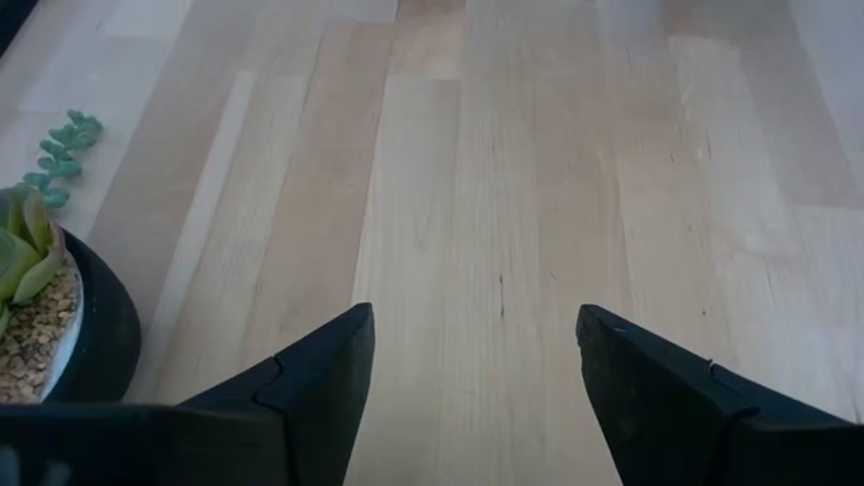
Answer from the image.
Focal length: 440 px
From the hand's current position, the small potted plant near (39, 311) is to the left.
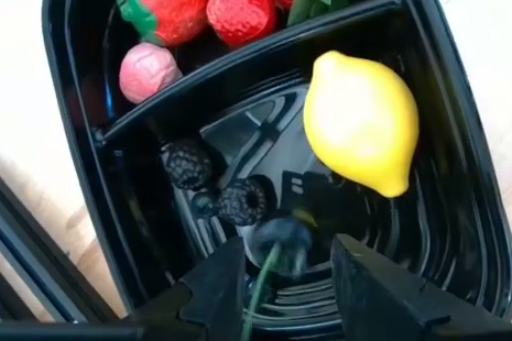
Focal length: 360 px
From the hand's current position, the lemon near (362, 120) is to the right.
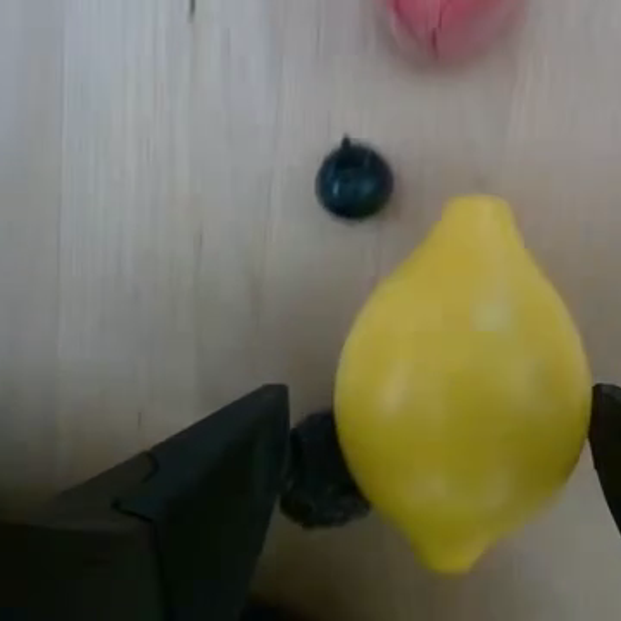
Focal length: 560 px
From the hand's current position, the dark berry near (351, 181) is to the left.
